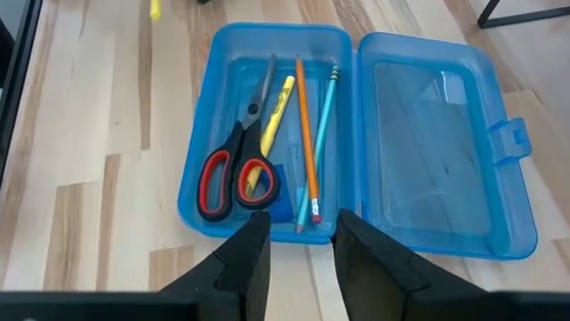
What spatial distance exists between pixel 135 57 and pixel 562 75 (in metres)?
0.462

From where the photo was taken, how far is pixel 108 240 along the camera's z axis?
27.5 cm

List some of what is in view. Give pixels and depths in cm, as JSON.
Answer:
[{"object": "case", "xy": [281, 138], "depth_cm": 32.2}, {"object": "orange pencil", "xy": [306, 136], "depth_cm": 31.4}, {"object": "yellow marker", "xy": [276, 113], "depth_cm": 32.6}]

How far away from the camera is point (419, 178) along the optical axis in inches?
11.89

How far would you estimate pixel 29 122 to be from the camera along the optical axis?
33.2 cm

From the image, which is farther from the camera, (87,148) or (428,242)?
(87,148)

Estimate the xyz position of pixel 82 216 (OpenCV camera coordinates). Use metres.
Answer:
(-0.179, 0.050, 0.285)

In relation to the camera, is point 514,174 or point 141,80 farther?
point 141,80

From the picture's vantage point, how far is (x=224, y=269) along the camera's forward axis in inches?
2.55

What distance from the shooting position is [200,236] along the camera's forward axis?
278mm

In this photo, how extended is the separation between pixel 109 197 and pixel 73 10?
0.916ft

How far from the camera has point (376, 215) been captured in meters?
0.282

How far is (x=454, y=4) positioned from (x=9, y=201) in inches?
20.61

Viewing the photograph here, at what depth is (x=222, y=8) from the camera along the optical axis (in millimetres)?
410

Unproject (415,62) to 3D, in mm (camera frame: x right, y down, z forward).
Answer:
(138, -104, 361)

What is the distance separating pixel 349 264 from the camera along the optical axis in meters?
0.088

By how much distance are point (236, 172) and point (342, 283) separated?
0.205 m

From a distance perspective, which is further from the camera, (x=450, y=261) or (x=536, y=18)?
(x=536, y=18)
